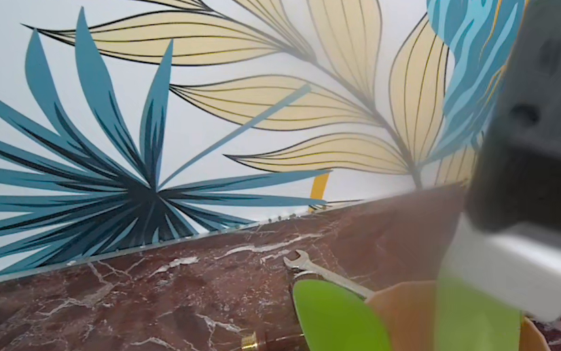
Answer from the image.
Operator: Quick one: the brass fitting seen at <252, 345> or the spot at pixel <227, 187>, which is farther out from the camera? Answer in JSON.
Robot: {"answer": "spot at pixel <227, 187>"}
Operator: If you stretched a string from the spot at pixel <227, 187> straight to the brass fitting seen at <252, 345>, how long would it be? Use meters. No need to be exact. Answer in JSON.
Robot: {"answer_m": 0.24}
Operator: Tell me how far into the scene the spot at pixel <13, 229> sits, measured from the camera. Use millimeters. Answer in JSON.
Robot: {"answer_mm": 593}
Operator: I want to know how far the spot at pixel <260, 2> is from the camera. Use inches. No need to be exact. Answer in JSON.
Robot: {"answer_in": 21}
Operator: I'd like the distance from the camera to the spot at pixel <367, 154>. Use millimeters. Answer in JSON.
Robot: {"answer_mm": 621}
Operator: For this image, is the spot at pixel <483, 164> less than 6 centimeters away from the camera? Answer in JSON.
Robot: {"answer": false}
